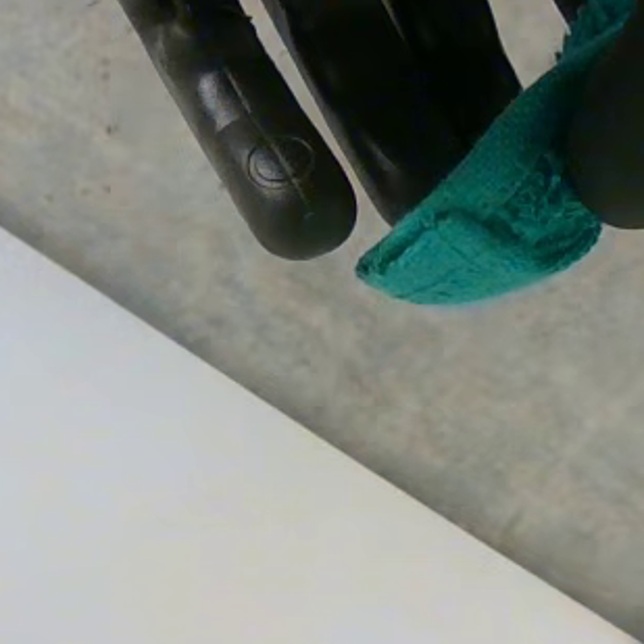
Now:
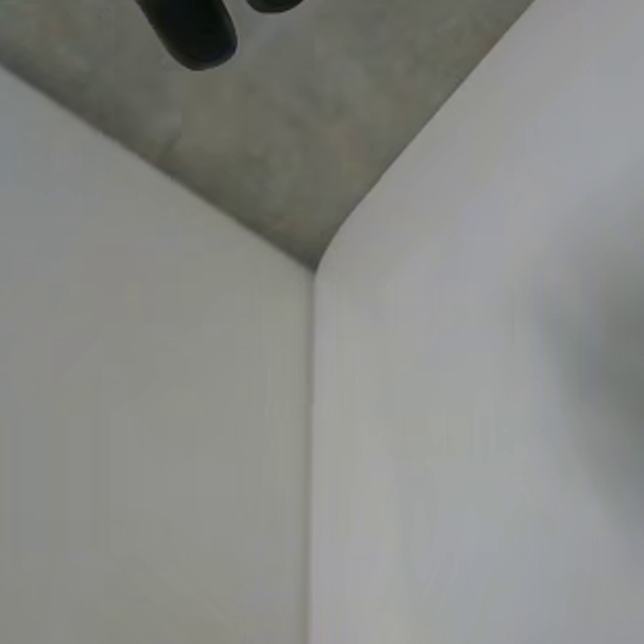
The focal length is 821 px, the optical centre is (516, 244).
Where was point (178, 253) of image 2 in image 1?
out of view
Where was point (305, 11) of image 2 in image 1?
[626, 403]
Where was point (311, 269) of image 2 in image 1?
out of view
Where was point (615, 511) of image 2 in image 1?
out of view
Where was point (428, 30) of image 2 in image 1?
out of view
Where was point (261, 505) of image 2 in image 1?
out of view
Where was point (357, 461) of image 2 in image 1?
out of view
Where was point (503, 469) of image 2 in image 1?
out of view
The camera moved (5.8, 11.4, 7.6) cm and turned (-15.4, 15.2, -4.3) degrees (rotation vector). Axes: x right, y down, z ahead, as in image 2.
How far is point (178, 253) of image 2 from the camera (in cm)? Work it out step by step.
Same point in image 1: out of view, so can't triangulate
Estimated depth: about 50.9 cm
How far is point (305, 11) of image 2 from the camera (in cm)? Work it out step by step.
Same point in image 1: (626, 403)
Lens distortion: small
With the camera's turn undone = (626, 403) rotated by (15.4, -15.2, 4.3) degrees = (402, 179)
Parallax in y = 179 - 11 = 168 px
Pixels from centre = 179 - 244 = -65 px
Depth = (focal length * move down - pixels from centre * move ahead) / parallax = (821 * 11.4 - (-65) * 7.6) / 168 = (9359.4 - (-494)) / 168 = 9853.4 / 168 = 58.7 cm
